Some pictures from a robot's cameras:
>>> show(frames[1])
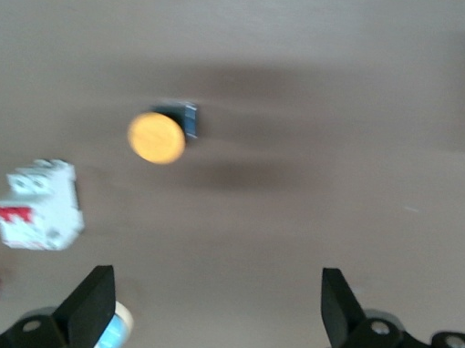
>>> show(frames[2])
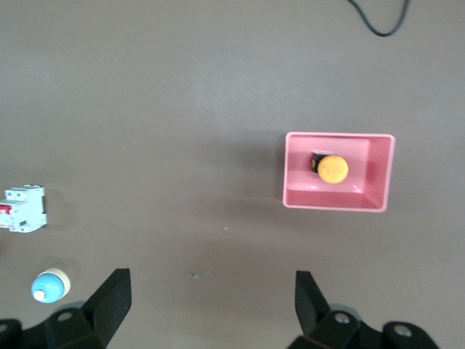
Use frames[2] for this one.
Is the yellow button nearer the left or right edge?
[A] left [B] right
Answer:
[B] right
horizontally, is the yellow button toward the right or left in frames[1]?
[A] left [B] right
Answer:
[A] left
